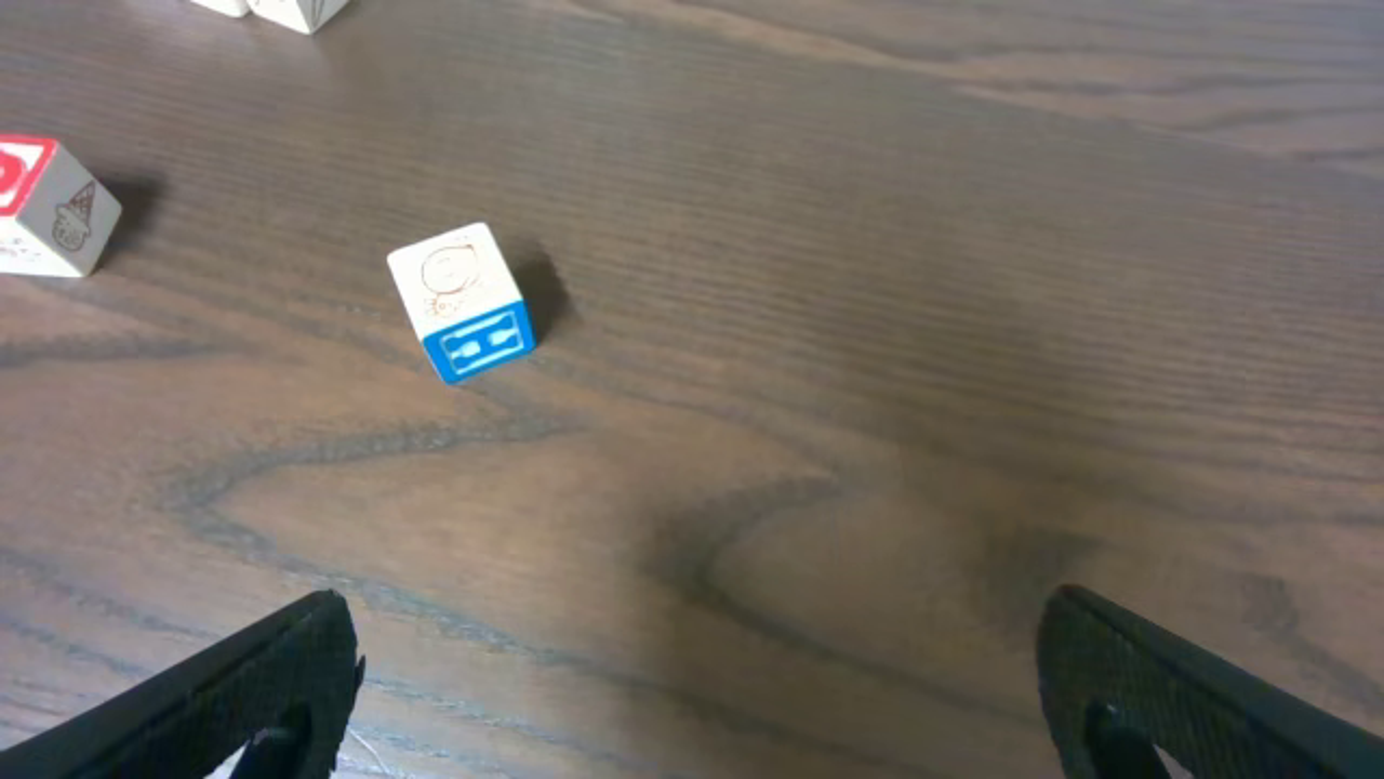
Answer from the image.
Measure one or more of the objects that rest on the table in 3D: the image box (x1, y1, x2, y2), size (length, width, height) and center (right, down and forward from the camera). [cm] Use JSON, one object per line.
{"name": "white toy block", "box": [387, 223, 534, 383], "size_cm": [3.3, 3.0, 3.0], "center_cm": [-6.7, -2.3, 20.9]}

